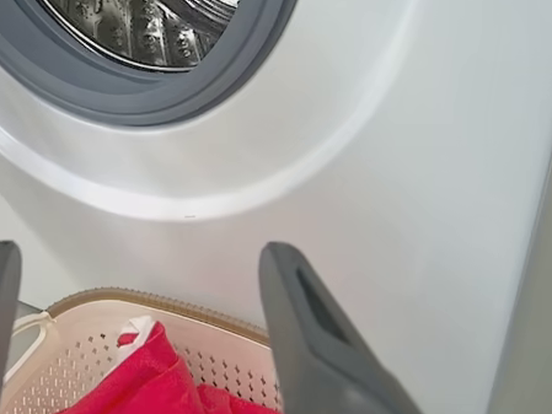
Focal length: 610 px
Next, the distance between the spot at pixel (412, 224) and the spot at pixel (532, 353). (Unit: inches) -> Approx. 12.8 in
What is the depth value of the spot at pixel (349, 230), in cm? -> Approx. 42.0 cm
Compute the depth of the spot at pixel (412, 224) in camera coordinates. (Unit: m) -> Approx. 0.399 m
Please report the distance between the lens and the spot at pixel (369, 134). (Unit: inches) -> Approx. 14.6 in
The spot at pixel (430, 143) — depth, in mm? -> Approx. 360 mm
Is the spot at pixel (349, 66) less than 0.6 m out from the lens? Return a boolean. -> True
